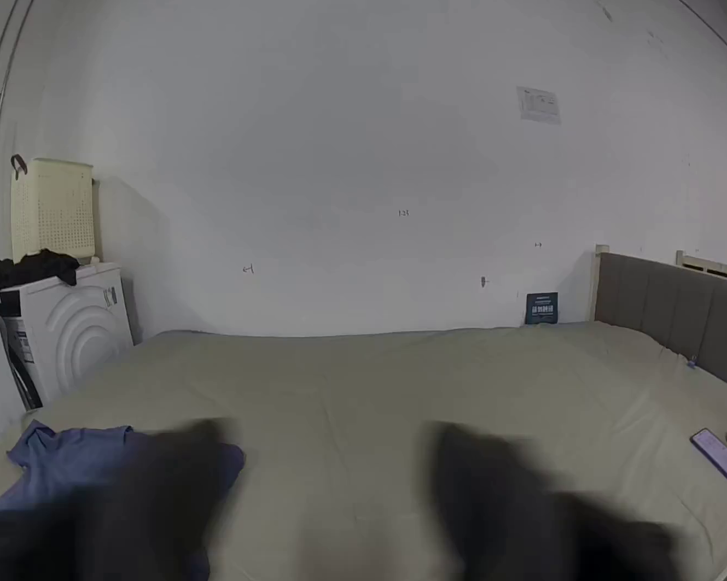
Depth of the point at (168, 121) from the viewer?
Answer:
~1.069 metres
Has the point at (599, 247) got more than 1.9 metres of space between it and the camera?
Answer:
no
Need the closer of the point at (557, 176) and the point at (251, 359) to the camera.
Answer:
the point at (251, 359)
Which of the point at (477, 136) and the point at (392, 370) is at the front, depth-wise?
Answer:
the point at (392, 370)
Find the depth of the point at (175, 239).
Answer:
~1.179 metres
The point at (251, 359) to the point at (599, 247), how far?
Answer:
~1.540 metres
distance the point at (392, 370) and the point at (168, 121)
Answer:
~1.384 metres
